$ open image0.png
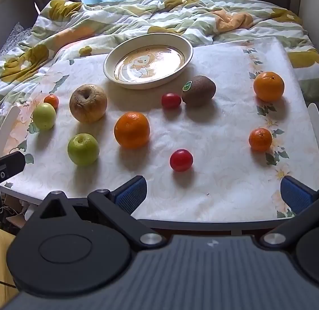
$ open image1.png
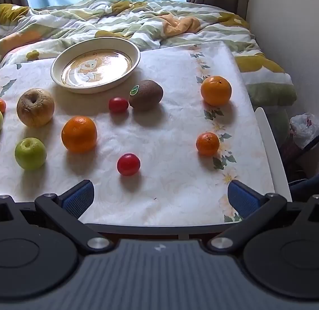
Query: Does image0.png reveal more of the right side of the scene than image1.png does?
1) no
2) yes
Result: 1
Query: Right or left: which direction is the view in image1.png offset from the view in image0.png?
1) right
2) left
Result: 1
